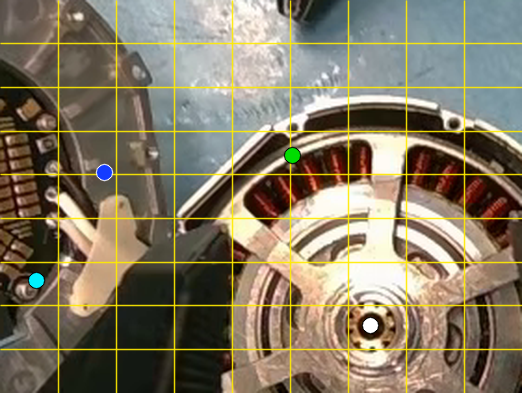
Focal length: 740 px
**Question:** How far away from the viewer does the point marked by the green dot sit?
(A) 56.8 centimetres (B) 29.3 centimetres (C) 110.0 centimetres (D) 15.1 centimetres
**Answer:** D

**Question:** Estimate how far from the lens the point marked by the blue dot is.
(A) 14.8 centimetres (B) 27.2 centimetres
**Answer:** A

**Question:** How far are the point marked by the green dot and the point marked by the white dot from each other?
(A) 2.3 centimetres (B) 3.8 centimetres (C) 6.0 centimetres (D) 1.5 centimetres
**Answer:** B

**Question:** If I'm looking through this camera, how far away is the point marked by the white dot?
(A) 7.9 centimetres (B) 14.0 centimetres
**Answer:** B

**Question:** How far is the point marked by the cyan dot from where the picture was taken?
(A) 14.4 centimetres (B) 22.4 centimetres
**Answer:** A

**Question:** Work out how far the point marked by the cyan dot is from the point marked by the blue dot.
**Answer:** 2.4 centimetres

